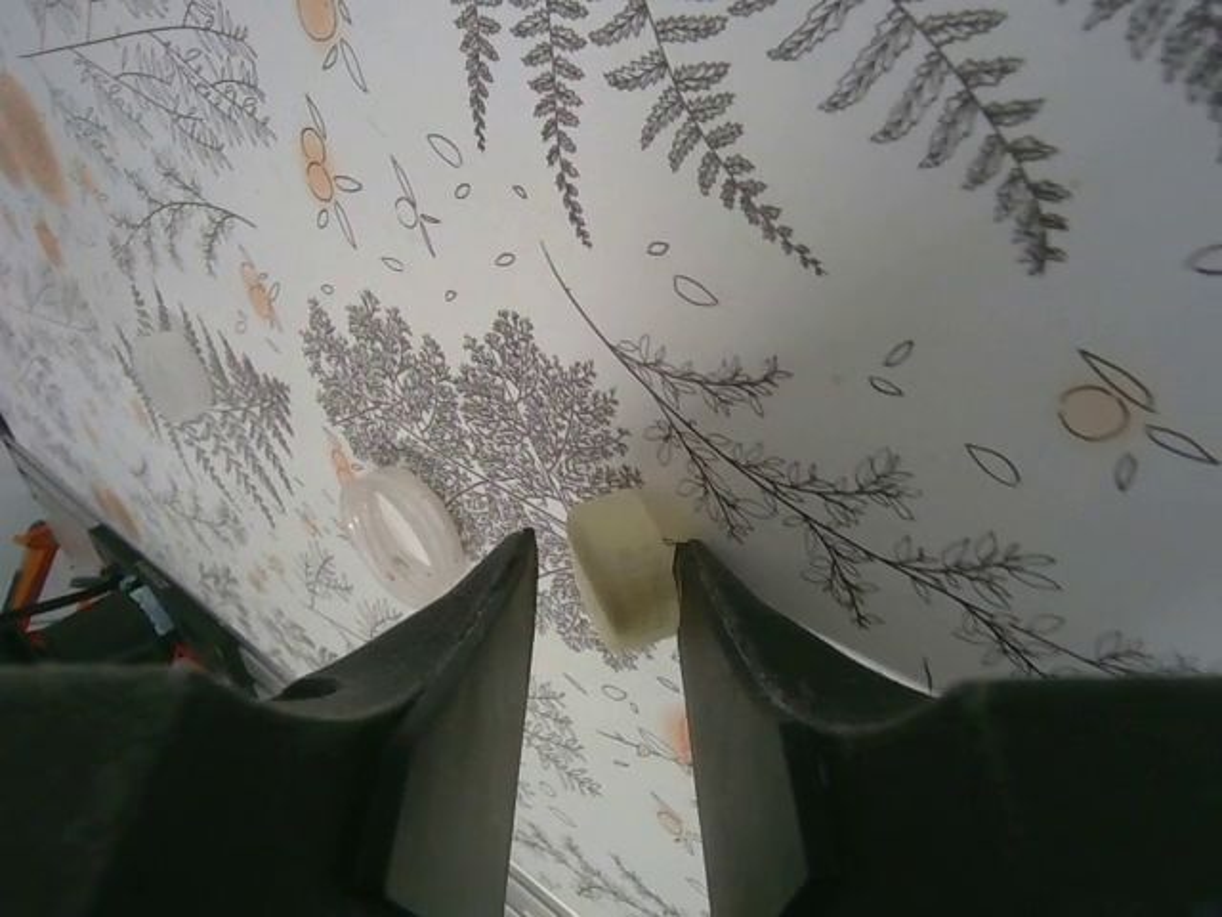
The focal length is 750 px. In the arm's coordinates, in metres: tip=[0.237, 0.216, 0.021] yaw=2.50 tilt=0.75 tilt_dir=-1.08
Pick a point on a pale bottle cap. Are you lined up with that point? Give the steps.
Pale bottle cap: pixel (625, 570)
Going straight down, the gripper lands at: (605, 552)
Offset right in the picture ≈ 0.005 m
Offset up in the picture ≈ -0.002 m
Picture right, in the arm's axes = (cos(yaw), sin(yaw)) = (cos(2.50), sin(2.50)) = (-0.801, 0.598)
Picture up, in the arm's axes = (-sin(yaw), cos(yaw)) = (-0.598, -0.801)
Move = offset right * picture right + offset up * picture up = 0.005 * (-0.801, 0.598) + (-0.002) * (-0.598, -0.801) = (-0.003, 0.005) m
New position = tip + move = (0.237, 0.216) + (-0.003, 0.005) = (0.234, 0.221) m
Length of the move = sqrt((-0.003)^2 + 0.005^2) = 0.006 m
Lined up (within 0.02 m)? 0.006 < 0.02, so yes
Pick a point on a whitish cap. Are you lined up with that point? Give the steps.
Whitish cap: pixel (174, 375)
Going straight down, the gripper lands at: (605, 552)
Offset right in the picture ≈ -0.230 m
Offset up in the picture ≈ -0.037 m (measured parallel to the ground, though from here the point appears above the landing spot)
Picture right, in the arm's axes = (cos(yaw), sin(yaw)) = (cos(2.50), sin(2.50)) = (-0.801, 0.598)
Picture up, in the arm's axes = (-sin(yaw), cos(yaw)) = (-0.598, -0.801)
Move = offset right * picture right + offset up * picture up = -0.230 * (-0.801, 0.598) + (-0.037) * (-0.598, -0.801) = (0.206, -0.108) m
New position = tip + move = (0.237, 0.216) + (0.206, -0.108) = (0.443, 0.108) m
Length of the move = sqrt(0.206^2 + (-0.108)^2) = 0.233 m
Lined up (within 0.02 m)? 0.233 >= 0.02, so no
